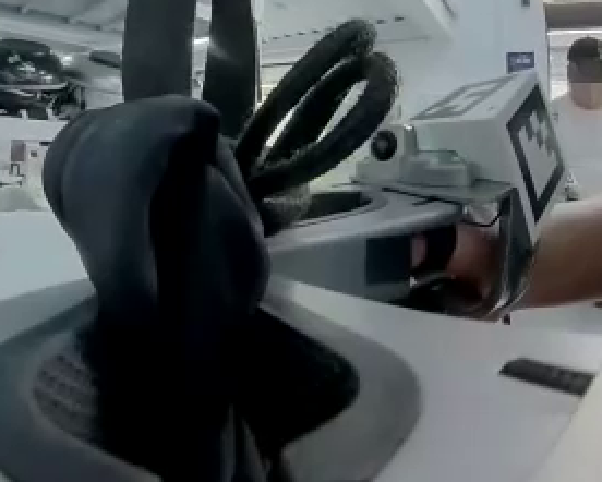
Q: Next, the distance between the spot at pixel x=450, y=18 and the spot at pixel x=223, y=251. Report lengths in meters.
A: 4.687 meters or so.
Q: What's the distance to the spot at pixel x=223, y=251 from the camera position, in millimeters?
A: The camera is 83 millimeters from the spot at pixel x=223, y=251.
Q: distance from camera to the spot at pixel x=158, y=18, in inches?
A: Somewhere near 3.0 inches.
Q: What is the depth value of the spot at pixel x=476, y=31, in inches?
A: Around 135.2 inches.
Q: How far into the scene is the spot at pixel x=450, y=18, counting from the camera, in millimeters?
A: It's roughly 3493 millimeters from the lens.
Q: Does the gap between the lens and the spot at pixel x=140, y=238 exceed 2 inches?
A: Yes.
